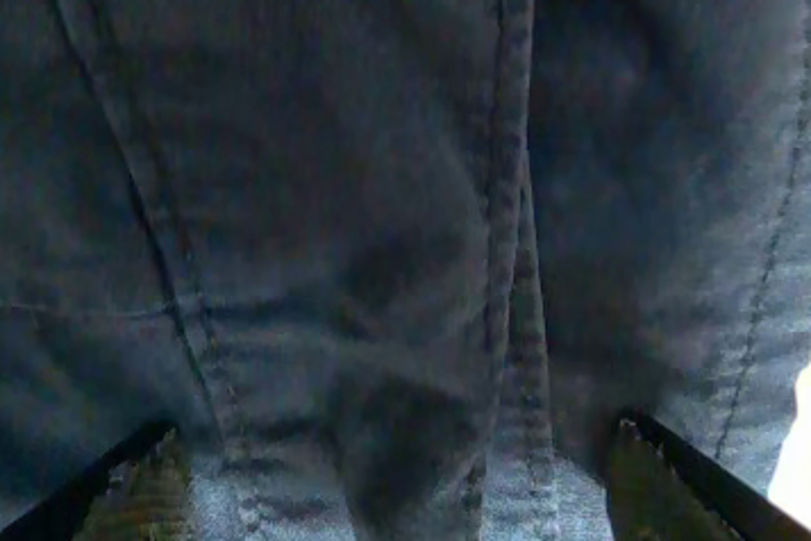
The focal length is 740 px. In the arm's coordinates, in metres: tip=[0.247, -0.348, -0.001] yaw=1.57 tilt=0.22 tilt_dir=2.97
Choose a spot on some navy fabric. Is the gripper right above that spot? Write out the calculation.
Navy fabric: pixel (264, 117)
Going straight down, the gripper lands at: (391, 458)
Gap right in the picture ≈ -0.015 m
Gap up in the picture ≈ 0.044 m
Picture right, in the arm's axes = (cos(yaw), sin(yaw)) = (cos(1.57), sin(1.57)) = (0.001, 1.000)
Picture up, in the arm's axes = (-sin(yaw), cos(yaw)) = (-1.000, 0.001)
Move = gap right × picture right + gap up × picture up = -0.015 × (0.001, 1.000) + 0.044 × (-1.000, 0.001) = (-0.044, -0.015) m
New position = tip + move = (0.247, -0.348) + (-0.044, -0.015) = (0.203, -0.363) m
Distance to move = √((-0.044)² + (-0.015)²) = 0.046 m
Lined up (within 0.02 m)? 0.046 ≥ 0.02, so no
